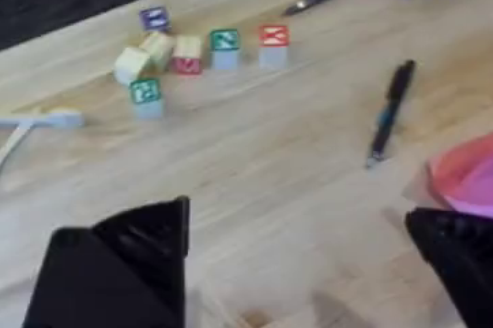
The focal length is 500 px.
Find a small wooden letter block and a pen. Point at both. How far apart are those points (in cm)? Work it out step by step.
Small wooden letter block: pixel (225, 40), depth ≈ 53.2 cm
Pen: pixel (403, 74), depth ≈ 52.3 cm
Gap in the image plane ≈ 19.1 cm
Depth gap = 53.2 − 52.3 = 0.9 cm
Distance = √(gap in the image plane² + depth gap²) = √(19.1² + 0.9²) = 19.1 cm
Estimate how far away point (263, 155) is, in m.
0.503
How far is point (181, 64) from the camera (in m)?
0.541
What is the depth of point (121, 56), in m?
0.528
